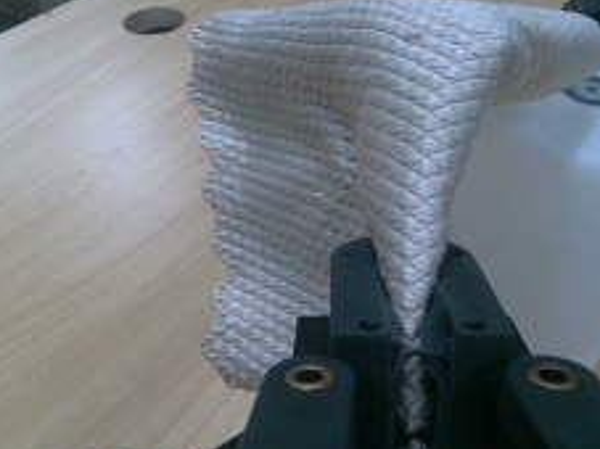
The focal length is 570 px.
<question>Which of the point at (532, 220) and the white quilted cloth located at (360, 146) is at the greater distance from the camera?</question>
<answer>The point at (532, 220)</answer>
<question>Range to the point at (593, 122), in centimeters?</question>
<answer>16.0 centimeters</answer>
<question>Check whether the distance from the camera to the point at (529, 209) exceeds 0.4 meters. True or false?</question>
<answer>False</answer>
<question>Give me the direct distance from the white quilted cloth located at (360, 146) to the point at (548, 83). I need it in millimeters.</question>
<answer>65 millimeters</answer>
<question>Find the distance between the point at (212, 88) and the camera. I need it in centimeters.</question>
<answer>15.7 centimeters</answer>
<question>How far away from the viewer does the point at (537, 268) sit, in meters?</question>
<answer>0.172 meters</answer>
